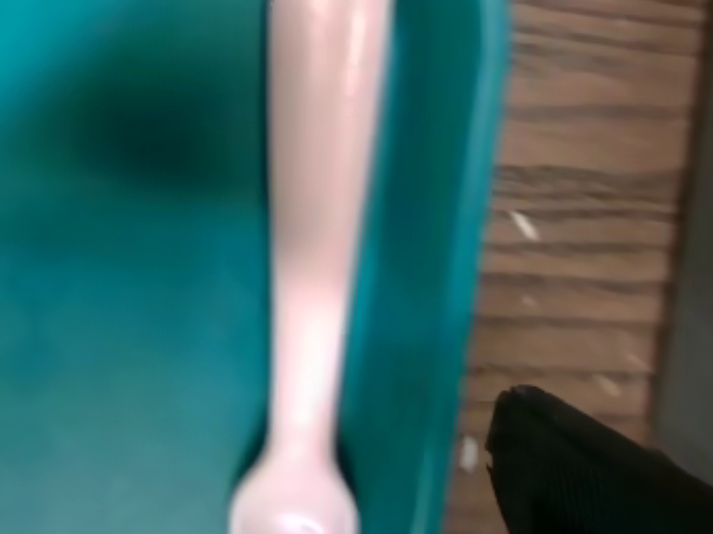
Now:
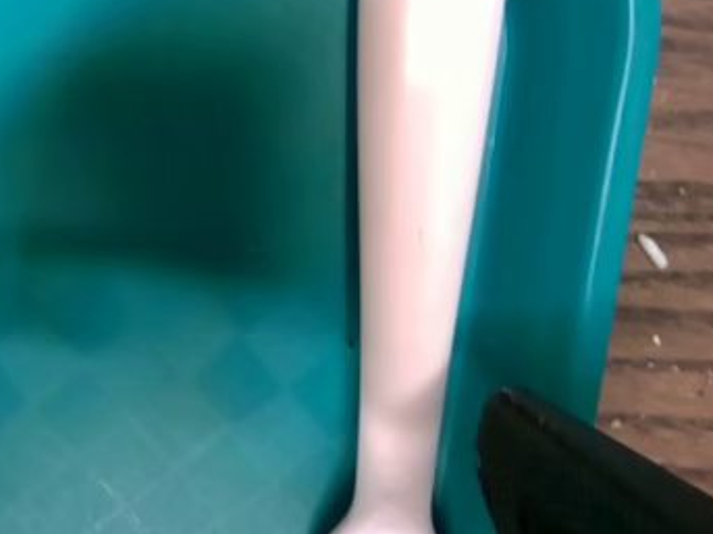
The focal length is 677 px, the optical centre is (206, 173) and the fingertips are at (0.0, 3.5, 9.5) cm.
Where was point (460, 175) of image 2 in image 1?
[352, 162]
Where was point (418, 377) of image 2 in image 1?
[321, 333]
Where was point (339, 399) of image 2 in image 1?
[256, 352]
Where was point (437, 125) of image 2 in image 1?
[334, 120]
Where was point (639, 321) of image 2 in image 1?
[513, 285]
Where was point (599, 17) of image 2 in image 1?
[462, 27]
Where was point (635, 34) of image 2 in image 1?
[489, 40]
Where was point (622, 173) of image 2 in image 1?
[481, 159]
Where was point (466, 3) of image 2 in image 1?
[356, 14]
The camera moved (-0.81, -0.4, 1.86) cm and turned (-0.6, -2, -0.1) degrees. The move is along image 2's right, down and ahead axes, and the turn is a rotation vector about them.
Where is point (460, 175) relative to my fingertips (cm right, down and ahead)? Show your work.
Same point in image 1: (352, 162)
Lens distortion: small
Without the rotation = (352, 162) rotated by (0.6, 2, 0.1) degrees = (377, 155)
Disparity in x = 377 − 460 = -83 px
Pixels from centre = 377 − 206 = 171 px
Depth = (focal length × move right − pixels from centre × move ahead) ÷ disparity = (677 × (-0.81) − 171 × 1.86) ÷ (-83) = (-548.37 − 318.06) ÷ (-83) = -866.43 ÷ (-83) = 10.4 cm
Right of the camera = (x − centre x) × depth ÷ focal length = (460 − 206) × 10.4 ÷ 677 = 3.9 cm
Down from the camera = (y − centre y) × depth ÷ focal length = (175 − 173) × 10.4 ÷ 677 = 0.0 cm
Offset = (right, down, depth) − fingertips = (3.9, 0.0, 10.4) − (0.0, 3.5, 9.5) = (3.9, -3.5, 0.9) cm
Between the fingers? no
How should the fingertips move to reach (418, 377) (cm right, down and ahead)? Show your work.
Same point in image 1: (321, 333)
Lens distortion: small
Without the rotation = (321, 333) rotated by (0.6, 2, 0.1) degrees = (345, 327)
Disparity in x = 345 − 418 = -73 px
Pixels from centre = 345 − 206 = 139 px
Depth = (focal length × move right − pixels from centre × move ahead) ÷ disparity = (677 × (-0.81) − 139 × 1.86) ÷ (-73) = (-548.37 − 258.54) ÷ (-73) = -806.91 ÷ (-73) = 11.1 cm
Right of the camera = (x − centre x) × depth ÷ focal length = (418 − 206) × 11.1 ÷ 677 = 3.5 cm
Down from the camera = (y − centre y) × depth ÷ focal length = (377 − 173) × 11.1 ÷ 677 = 3.3 cm
Offset = (right, down, depth) − fingertips = (3.5, 3.3, 11.1) − (0.0, 3.5, 9.5) = (3.5, -0.2, 1.6) cm
Between the fingers? no
